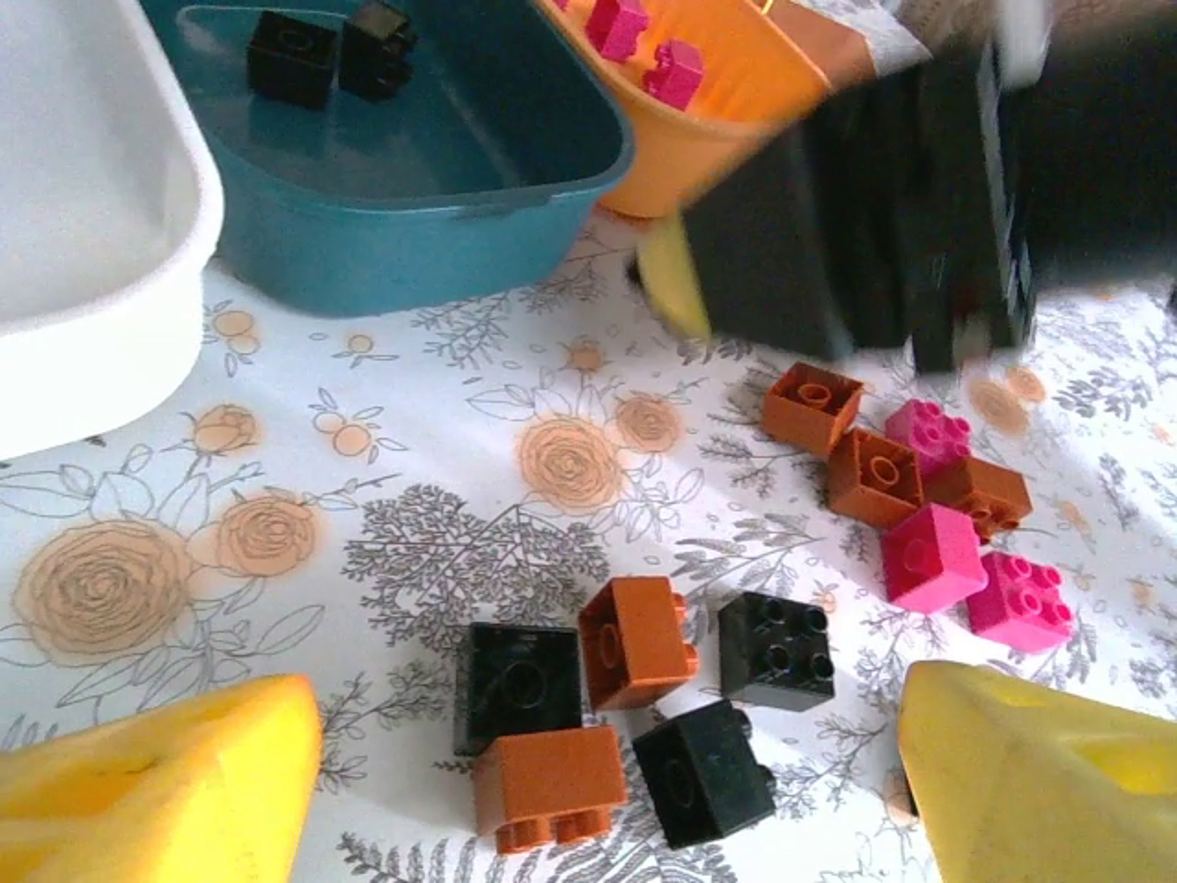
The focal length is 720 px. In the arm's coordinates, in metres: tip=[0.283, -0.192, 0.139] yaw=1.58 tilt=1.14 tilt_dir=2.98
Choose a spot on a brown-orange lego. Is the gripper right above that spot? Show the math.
Brown-orange lego: pixel (545, 786)
Spot straight below the gripper: (445, 849)
Gap right in the picture: about 0.017 m
Gap up in the picture: about 0.010 m
Picture right, in the arm's axes = (cos(yaw), sin(yaw)) = (cos(1.58), sin(1.58)) = (-0.009, 1.000)
Picture up, in the arm's axes = (-sin(yaw), cos(yaw)) = (-1.000, -0.009)
Move = gap right * picture right + gap up * picture up = 0.017 * (-0.009, 1.000) + 0.010 * (-1.000, -0.009) = (-0.010, 0.017) m
New position = tip + move = (0.283, -0.192) + (-0.010, 0.017) = (0.273, -0.175) m
Distance to move = sqrt((-0.010)^2 + 0.017^2) = 0.01972 m
Lined up (within 0.02 m)? 0.01972 < 0.02, so yes
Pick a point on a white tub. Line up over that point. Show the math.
White tub: pixel (113, 206)
Spot straight below the gripper: (445, 849)
Gap right in the picture: about -0.143 m
Gap up in the picture: about 0.189 m
Picture right, in the arm's axes = (cos(yaw), sin(yaw)) = (cos(1.58), sin(1.58)) = (-0.009, 1.000)
Picture up, in the arm's axes = (-sin(yaw), cos(yaw)) = (-1.000, -0.009)
Move = gap right * picture right + gap up * picture up = -0.143 * (-0.009, 1.000) + 0.189 * (-1.000, -0.009) = (-0.188, -0.145) m
New position = tip + move = (0.283, -0.192) + (-0.188, -0.145) = (0.095, -0.337) m
Distance to move = sqrt((-0.188)^2 + (-0.145)^2) = 0.237 m
Lined up already (within 0.02 m)? 0.237 >= 0.02, so no
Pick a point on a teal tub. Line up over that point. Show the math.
Teal tub: pixel (411, 164)
Spot straight below the gripper: (445, 849)
Gap right in the picture: about -0.051 m
Gap up in the picture: about 0.268 m
Picture right, in the arm's axes = (cos(yaw), sin(yaw)) = (cos(1.58), sin(1.58)) = (-0.009, 1.000)
Picture up, in the arm's axes = (-sin(yaw), cos(yaw)) = (-1.000, -0.009)
Move = gap right * picture right + gap up * picture up = -0.051 * (-0.009, 1.000) + 0.268 * (-1.000, -0.009) = (-0.268, -0.053) m
New position = tip + move = (0.283, -0.192) + (-0.268, -0.053) = (0.015, -0.245) m
Distance to move = sqrt((-0.268)^2 + (-0.053)^2) = 0.273 m
Lined up already (within 0.02 m)? 0.273 >= 0.02, so no
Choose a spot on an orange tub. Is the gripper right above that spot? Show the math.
Orange tub: pixel (762, 81)
Spot straight below the gripper: (445, 849)
Gap right in the picture: about 0.126 m
Gap up in the picture: about 0.385 m
Picture right, in the arm's axes = (cos(yaw), sin(yaw)) = (cos(1.58), sin(1.58)) = (-0.009, 1.000)
Picture up, in the arm's axes = (-sin(yaw), cos(yaw)) = (-1.000, -0.009)
Move = gap right * picture right + gap up * picture up = 0.126 * (-0.009, 1.000) + 0.385 * (-1.000, -0.009) = (-0.386, 0.123) m
New position = tip + move = (0.283, -0.192) + (-0.386, 0.123) = (-0.103, -0.069) m
Distance to move = sqrt((-0.386)^2 + 0.123^2) = 0.405 m
Lined up (within 0.02 m)? 0.405 >= 0.02, so no
